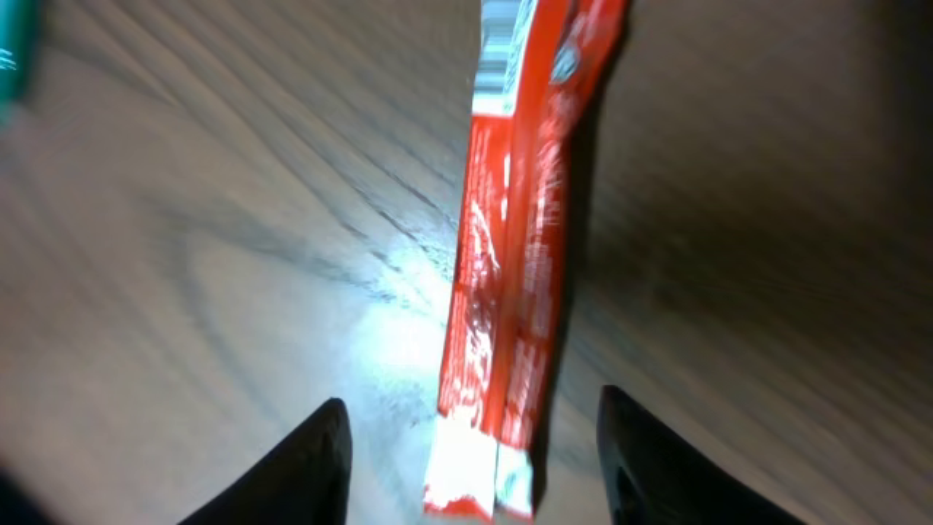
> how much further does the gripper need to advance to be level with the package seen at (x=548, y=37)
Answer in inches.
Approximately 1.6 in.
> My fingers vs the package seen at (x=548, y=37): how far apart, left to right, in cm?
Approximately 1.8 cm to the right.
